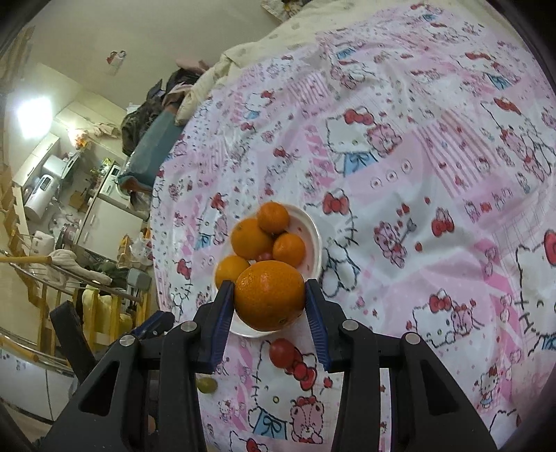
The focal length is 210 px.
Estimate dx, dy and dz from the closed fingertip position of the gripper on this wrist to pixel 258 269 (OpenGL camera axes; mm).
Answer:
(-7, 16, 16)

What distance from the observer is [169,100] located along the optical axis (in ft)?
2.55

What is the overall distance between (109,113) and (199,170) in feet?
10.73

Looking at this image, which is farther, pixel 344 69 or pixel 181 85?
pixel 181 85

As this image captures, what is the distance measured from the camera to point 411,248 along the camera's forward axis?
0.19 meters

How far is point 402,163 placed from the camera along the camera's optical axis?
0.694 ft

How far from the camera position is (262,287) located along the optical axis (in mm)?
104

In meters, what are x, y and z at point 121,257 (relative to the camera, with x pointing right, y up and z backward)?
(-1.500, -0.257, -1.793)

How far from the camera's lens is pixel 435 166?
0.18 metres

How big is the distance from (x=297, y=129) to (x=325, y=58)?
0.684 feet

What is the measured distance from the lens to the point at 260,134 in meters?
0.45

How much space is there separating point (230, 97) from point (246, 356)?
693mm

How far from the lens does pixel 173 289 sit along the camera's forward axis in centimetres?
40.7

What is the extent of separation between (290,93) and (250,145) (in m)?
0.16

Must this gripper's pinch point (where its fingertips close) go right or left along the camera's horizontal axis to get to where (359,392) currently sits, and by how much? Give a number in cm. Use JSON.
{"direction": "right", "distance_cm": 2.4}

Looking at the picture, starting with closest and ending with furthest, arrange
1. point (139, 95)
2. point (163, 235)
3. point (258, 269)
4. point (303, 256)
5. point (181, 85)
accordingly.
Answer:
point (258, 269) → point (303, 256) → point (163, 235) → point (181, 85) → point (139, 95)

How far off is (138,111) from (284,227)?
974mm

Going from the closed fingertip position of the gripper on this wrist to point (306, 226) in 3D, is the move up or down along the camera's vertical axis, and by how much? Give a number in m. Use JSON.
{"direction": "up", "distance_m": 0.044}

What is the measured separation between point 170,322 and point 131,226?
2.66 meters

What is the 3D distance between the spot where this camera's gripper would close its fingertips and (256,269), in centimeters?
2.4

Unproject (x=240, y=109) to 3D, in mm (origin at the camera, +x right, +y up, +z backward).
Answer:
(-81, 336, -520)

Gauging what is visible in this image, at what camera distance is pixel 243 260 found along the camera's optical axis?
1.001 ft

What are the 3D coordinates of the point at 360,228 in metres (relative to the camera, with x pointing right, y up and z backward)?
(0.102, 0.003, -0.227)

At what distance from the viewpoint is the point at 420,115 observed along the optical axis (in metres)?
0.20

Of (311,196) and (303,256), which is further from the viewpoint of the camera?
(311,196)

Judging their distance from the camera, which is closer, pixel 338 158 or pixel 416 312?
pixel 416 312

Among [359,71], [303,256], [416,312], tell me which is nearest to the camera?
[416,312]
